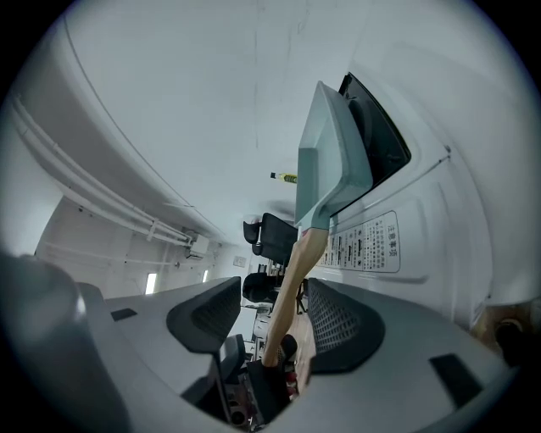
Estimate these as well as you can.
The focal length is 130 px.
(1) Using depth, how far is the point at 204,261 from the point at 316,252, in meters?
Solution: 5.634 m
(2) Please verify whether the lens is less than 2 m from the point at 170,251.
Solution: No
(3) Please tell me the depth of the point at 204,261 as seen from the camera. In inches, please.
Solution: 186.0 in
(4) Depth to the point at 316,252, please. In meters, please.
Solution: 0.132 m
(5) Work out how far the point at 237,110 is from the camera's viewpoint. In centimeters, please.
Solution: 48.3 cm
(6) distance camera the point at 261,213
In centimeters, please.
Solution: 165.3 cm
